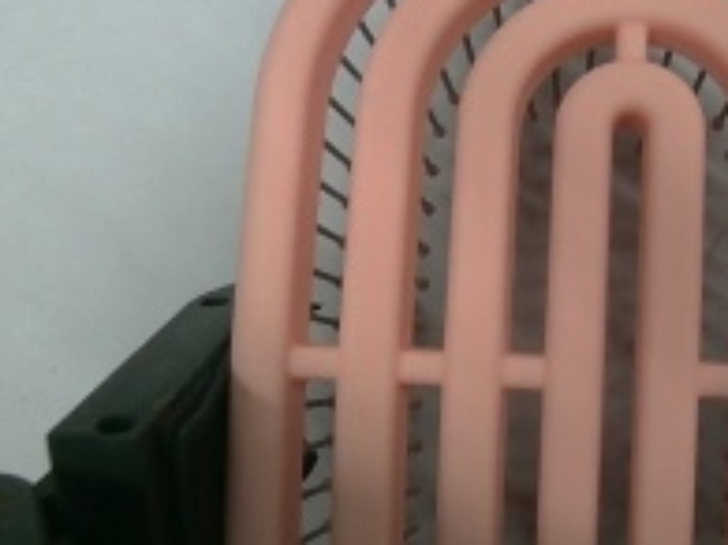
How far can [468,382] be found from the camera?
6.9cm

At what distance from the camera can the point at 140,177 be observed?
123mm

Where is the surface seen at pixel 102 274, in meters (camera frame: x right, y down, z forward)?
(-0.035, 0.000, 0.122)

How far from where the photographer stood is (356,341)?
7.1 centimetres

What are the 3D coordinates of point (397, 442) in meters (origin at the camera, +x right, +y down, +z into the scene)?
(0.003, 0.015, 0.070)

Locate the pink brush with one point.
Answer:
(632, 319)

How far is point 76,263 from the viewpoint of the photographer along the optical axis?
123mm

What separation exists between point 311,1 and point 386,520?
4.9cm

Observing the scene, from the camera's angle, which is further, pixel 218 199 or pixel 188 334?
pixel 218 199

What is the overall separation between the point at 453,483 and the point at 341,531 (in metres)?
0.011

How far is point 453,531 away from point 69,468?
0.031 meters

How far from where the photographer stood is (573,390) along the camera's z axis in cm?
6.8

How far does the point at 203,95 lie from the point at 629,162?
0.064 m

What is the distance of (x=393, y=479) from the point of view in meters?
0.070

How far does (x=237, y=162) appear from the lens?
121 mm

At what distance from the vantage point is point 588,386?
0.223 ft
